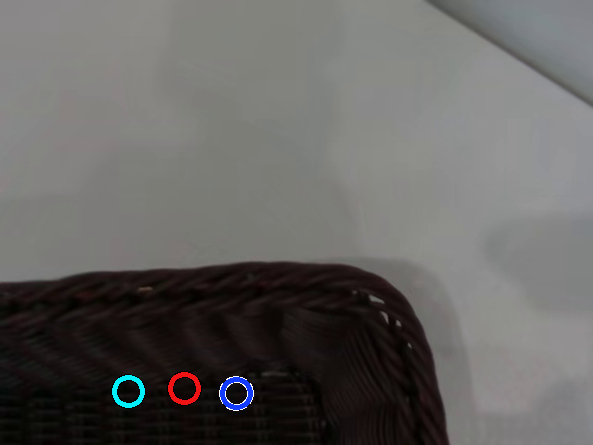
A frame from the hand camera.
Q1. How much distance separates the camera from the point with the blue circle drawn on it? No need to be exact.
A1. 33 cm.

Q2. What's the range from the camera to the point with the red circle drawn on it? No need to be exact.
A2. 33 cm.

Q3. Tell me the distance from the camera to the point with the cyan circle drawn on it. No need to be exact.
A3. 33 cm.

